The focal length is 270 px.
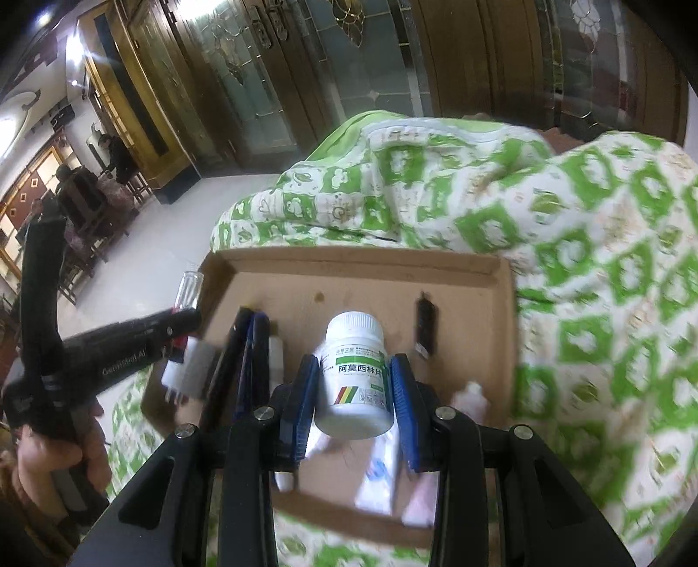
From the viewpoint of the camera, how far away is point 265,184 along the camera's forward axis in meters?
1.542

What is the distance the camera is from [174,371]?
212 millimetres

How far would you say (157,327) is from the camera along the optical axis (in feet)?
0.489

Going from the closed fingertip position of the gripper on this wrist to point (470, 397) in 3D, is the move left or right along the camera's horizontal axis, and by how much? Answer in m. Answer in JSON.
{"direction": "right", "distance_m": 0.074}

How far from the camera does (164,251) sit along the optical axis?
1521 millimetres

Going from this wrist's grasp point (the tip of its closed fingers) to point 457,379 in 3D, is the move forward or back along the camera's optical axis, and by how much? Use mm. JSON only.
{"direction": "forward", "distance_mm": 46}

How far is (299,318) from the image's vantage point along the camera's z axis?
0.790ft

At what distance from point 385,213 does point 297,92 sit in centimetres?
121.0

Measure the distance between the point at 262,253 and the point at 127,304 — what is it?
5.820 ft

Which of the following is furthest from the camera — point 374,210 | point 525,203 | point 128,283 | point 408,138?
point 128,283

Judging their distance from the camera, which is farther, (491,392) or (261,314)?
(261,314)

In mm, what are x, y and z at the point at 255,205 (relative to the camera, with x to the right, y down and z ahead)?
(-118, -110, 303)

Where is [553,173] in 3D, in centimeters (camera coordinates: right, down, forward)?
(12.8, -7.7, 12.1)

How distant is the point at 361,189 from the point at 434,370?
18.4 centimetres

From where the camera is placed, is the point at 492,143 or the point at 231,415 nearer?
the point at 492,143

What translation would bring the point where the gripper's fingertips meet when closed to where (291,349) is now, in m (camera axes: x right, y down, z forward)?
(-0.053, 0.010, 0.095)

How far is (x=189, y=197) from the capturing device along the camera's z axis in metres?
1.912

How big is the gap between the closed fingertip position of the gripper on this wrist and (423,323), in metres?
0.089

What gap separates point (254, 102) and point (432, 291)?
158.4 cm

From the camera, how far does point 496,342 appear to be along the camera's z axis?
0.567 feet

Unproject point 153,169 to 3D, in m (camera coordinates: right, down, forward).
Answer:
(-1.833, -1.160, 1.778)

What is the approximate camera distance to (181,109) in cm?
145.6

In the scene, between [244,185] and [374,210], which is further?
[244,185]

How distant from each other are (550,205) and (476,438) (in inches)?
5.74

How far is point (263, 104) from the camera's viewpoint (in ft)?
3.817

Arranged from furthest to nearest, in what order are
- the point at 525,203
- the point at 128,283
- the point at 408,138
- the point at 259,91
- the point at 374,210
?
the point at 128,283, the point at 259,91, the point at 374,210, the point at 408,138, the point at 525,203

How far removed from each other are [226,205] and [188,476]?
5.977 ft
